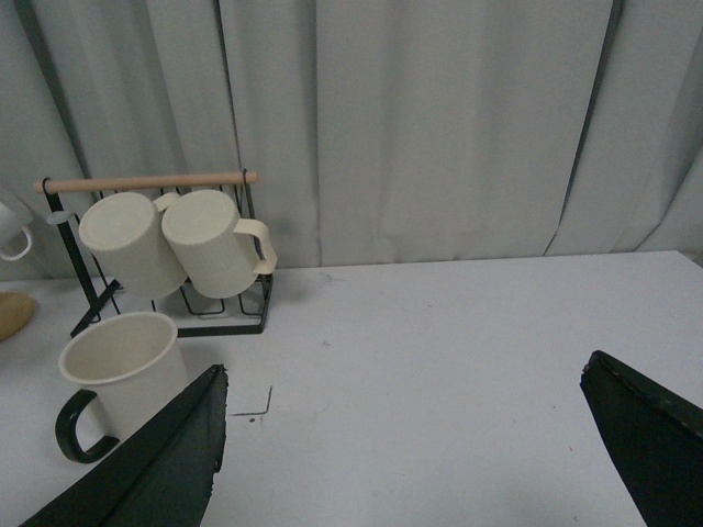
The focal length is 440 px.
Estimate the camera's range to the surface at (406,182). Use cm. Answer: 56.9cm from the camera.
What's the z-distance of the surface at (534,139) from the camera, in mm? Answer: The camera is 539mm from the surface at (534,139).
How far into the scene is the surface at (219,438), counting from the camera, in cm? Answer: It's 9.3cm away.
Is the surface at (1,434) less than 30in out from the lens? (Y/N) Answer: Y
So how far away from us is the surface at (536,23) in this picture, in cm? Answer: Maybe 46.2cm.
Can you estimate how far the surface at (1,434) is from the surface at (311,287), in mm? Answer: Approximately 363mm.
